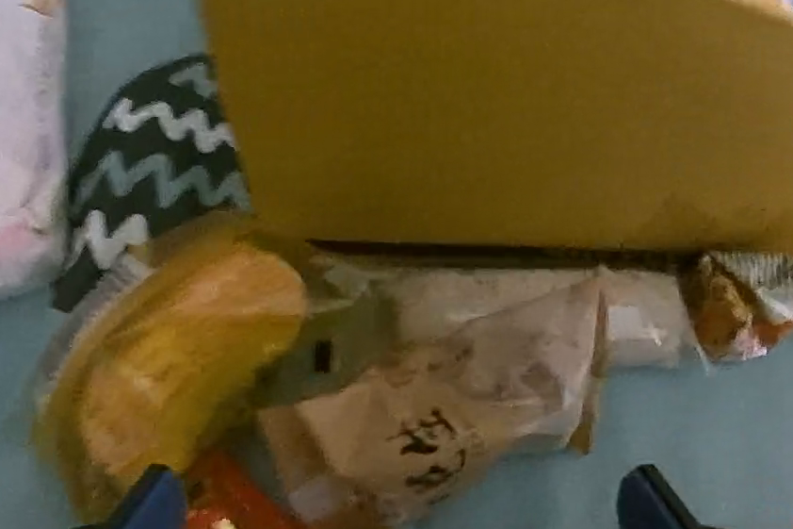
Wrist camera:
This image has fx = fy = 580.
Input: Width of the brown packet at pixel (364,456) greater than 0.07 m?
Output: no
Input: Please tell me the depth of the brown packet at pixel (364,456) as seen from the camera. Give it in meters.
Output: 0.121 m
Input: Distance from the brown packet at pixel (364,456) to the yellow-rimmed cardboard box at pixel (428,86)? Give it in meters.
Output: 0.078 m
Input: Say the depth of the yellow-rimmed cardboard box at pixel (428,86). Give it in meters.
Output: 0.111 m
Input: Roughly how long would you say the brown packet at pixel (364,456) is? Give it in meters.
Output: 0.084 m
